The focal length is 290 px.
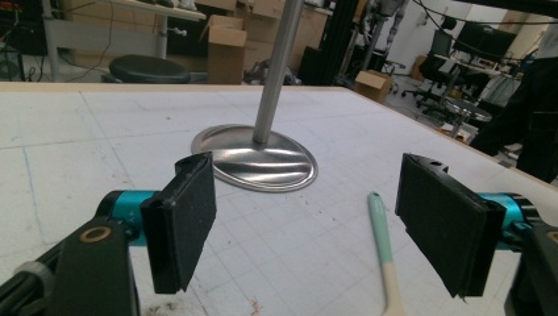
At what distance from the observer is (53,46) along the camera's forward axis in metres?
1.526

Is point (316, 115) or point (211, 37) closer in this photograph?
point (316, 115)

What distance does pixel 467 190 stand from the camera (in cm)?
7.6

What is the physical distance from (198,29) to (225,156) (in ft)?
8.274

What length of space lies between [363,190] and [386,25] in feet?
12.785

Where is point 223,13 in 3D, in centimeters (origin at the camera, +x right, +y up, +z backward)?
(-51.9, 133.1, -262.6)

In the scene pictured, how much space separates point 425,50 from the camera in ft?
12.487

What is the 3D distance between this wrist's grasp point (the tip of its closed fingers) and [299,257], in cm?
12.5

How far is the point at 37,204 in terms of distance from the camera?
0.201m

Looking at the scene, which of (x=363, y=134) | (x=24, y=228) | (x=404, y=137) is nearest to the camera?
(x=24, y=228)

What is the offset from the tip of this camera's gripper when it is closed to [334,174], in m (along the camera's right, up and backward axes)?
(0.057, -0.012, -0.230)

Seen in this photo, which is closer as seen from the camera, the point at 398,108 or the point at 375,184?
the point at 375,184

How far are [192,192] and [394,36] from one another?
3.987 meters

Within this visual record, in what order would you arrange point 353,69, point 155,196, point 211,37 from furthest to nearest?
1. point 353,69
2. point 211,37
3. point 155,196

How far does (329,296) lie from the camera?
193 mm

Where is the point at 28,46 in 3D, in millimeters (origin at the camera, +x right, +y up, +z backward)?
(-1496, 664, -1692)

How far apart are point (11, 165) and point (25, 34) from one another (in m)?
2.056

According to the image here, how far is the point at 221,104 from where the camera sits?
45.2 cm

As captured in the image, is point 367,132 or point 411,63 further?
point 411,63

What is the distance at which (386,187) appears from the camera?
0.346 m

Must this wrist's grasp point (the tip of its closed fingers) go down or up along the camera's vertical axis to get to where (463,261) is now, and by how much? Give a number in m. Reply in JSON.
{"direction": "down", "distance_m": 0.018}

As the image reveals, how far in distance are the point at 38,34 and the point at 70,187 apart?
2.072 meters

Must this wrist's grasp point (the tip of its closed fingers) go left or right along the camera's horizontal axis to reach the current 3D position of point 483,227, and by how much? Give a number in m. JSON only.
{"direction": "right", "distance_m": 0.038}

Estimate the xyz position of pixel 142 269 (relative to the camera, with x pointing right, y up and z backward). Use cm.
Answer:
(-8.6, -7.0, -17.8)

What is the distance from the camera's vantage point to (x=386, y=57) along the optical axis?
11.754 ft

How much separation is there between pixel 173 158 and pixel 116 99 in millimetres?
159

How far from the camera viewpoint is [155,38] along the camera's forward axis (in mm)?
1806
